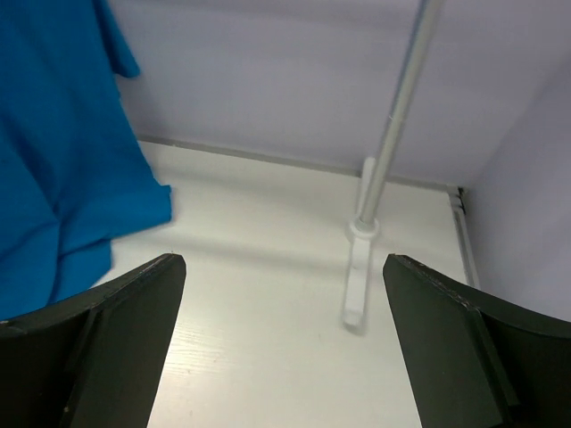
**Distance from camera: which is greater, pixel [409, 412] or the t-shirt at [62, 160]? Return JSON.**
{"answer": "t-shirt at [62, 160]"}

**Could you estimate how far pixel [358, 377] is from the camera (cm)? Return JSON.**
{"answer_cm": 48.6}

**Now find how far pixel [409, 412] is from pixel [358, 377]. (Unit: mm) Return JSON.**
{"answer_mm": 77}

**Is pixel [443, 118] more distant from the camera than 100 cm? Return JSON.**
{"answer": false}

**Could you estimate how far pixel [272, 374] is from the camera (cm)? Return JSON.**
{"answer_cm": 48.0}

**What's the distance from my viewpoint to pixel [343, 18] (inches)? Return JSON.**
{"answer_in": 21.3}

